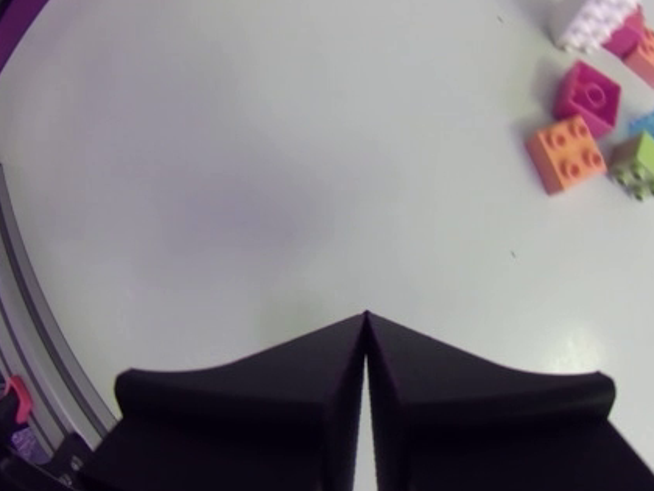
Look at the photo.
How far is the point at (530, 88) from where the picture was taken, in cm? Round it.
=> Roughly 16 cm from the viewpoint.
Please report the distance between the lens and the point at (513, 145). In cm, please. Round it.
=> About 16 cm from the camera.
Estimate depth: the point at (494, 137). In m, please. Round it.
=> Roughly 0.16 m.
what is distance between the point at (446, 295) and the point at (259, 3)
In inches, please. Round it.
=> I'd say 8 in.
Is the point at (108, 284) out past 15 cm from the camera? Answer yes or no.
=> yes
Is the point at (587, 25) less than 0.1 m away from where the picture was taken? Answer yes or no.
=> no
